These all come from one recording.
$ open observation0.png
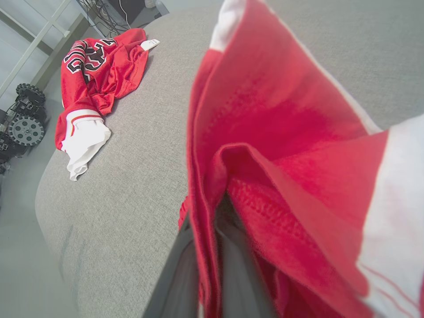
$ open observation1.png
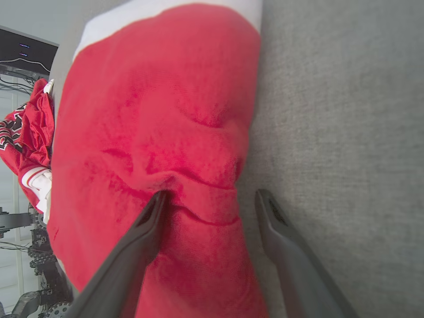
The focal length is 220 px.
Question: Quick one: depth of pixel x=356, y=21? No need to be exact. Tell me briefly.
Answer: 6 cm or so.

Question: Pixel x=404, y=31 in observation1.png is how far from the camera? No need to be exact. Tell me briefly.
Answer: Roughly 6 cm from the viewpoint.

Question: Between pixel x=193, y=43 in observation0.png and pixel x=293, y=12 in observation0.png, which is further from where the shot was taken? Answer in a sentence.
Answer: Pixel x=193, y=43 in observation0.png is the farther one.

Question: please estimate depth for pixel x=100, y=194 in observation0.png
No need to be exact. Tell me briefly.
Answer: Depth: 27 cm.

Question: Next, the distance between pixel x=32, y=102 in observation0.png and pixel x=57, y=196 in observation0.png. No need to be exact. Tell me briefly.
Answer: Just about 153 cm.

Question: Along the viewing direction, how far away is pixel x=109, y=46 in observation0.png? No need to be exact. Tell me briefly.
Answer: Looks like 39 cm.

